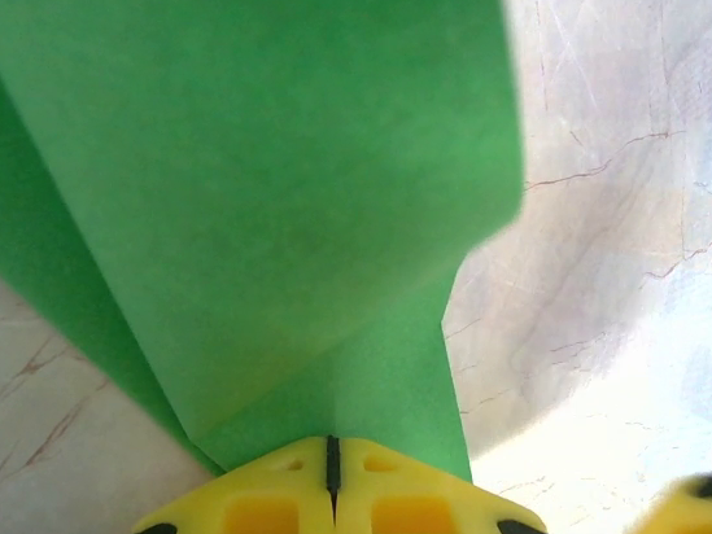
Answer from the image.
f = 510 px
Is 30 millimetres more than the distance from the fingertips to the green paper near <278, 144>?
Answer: no
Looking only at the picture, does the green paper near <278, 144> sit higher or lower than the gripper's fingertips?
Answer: higher
